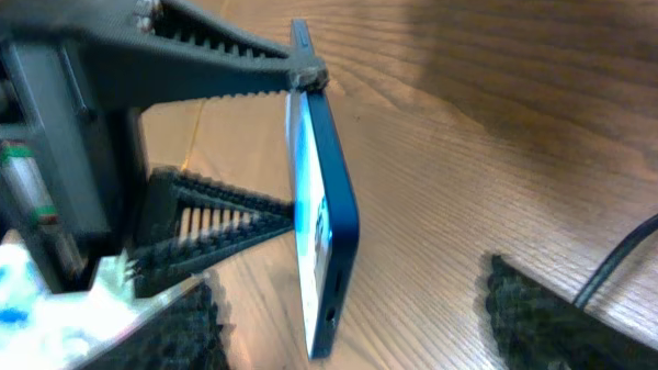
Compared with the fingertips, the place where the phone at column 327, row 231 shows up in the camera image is higher.
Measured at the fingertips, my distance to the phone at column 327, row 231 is 24 mm.
